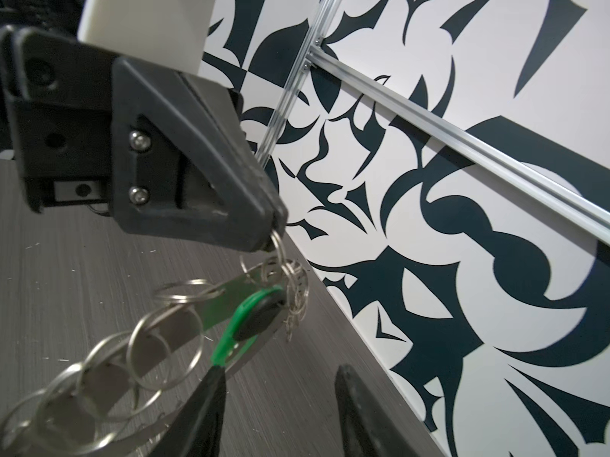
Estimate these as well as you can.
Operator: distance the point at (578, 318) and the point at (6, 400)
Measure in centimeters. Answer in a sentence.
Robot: In the real scene, the point at (578, 318) and the point at (6, 400) are separated by 72 cm, point to point.
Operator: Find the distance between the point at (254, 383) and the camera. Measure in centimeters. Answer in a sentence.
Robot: The range from the camera to the point at (254, 383) is 38 cm.
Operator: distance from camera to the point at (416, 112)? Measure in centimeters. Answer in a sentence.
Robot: Looking through the camera, the point at (416, 112) is about 52 cm away.
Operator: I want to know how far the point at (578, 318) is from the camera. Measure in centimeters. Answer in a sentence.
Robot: Seen from the camera, the point at (578, 318) lies at a depth of 40 cm.
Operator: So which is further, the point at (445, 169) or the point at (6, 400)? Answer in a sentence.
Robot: Comparing the point at (6, 400) and the point at (445, 169), the more distant object is the point at (445, 169).
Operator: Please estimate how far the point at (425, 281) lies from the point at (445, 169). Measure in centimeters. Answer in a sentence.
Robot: The segment joining the point at (425, 281) and the point at (445, 169) has a length of 21 cm.
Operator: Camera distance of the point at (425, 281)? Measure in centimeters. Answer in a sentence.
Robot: The camera's distance to the point at (425, 281) comes out to 54 cm.
